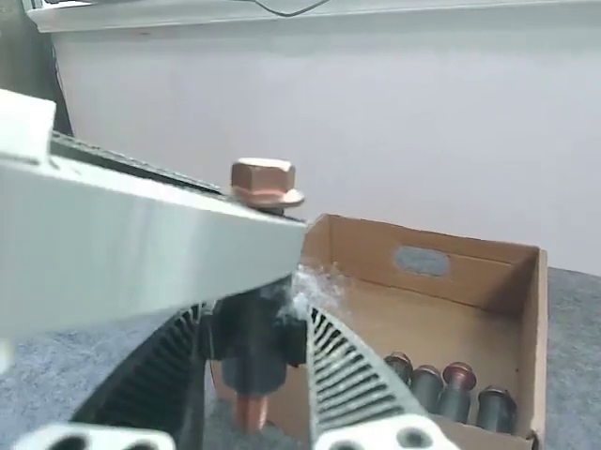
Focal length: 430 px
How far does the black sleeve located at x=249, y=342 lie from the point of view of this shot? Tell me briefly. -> The depth of the black sleeve located at x=249, y=342 is 11.2 centimeters.
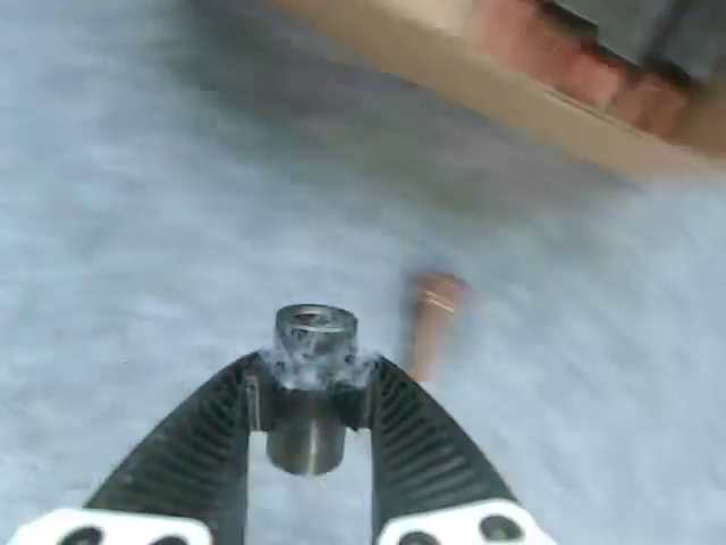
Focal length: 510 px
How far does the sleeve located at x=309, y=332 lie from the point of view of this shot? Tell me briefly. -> The depth of the sleeve located at x=309, y=332 is 11.0 centimeters.
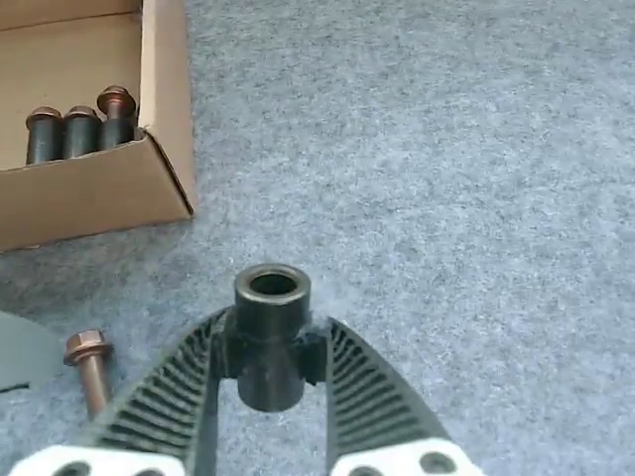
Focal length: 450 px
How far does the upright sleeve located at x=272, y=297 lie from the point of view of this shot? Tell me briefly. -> The depth of the upright sleeve located at x=272, y=297 is 10.9 centimeters.
